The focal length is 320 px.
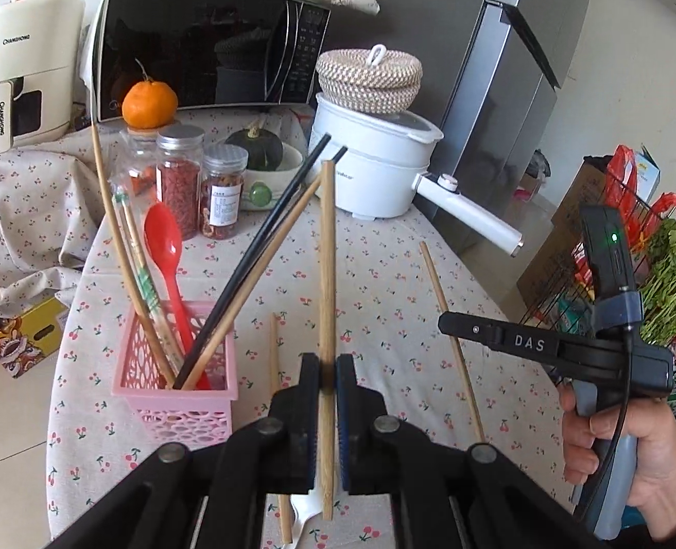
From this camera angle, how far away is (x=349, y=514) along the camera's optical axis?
0.201 m

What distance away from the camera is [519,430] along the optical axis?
0.955 feet

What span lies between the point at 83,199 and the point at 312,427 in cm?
58.0

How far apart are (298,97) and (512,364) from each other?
2.136 feet

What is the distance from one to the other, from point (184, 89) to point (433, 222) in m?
0.608

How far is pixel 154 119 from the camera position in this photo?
33.8 cm

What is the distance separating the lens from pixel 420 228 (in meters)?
0.587

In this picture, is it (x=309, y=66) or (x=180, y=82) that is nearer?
(x=180, y=82)

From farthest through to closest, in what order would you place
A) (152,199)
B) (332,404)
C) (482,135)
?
(482,135) → (152,199) → (332,404)

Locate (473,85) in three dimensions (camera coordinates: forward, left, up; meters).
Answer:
(0.529, -0.285, 0.393)

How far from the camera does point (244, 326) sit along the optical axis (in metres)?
0.322

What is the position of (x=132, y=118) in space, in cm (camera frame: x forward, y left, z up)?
(32.4, 27.5, 21.5)

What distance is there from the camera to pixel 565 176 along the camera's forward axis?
2.115 meters

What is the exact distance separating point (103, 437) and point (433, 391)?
32.9 centimetres

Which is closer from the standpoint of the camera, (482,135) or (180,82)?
(180,82)

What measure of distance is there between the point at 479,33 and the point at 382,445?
730 millimetres

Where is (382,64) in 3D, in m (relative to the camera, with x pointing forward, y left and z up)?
(0.432, -0.075, 0.344)

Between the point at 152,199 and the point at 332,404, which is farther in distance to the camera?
the point at 152,199

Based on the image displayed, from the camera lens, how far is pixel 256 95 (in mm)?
555

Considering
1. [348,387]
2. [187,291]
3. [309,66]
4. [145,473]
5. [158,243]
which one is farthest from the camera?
[309,66]

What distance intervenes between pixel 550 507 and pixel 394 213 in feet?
1.784

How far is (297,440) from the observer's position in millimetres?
70

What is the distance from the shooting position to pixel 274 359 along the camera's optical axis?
0.298m
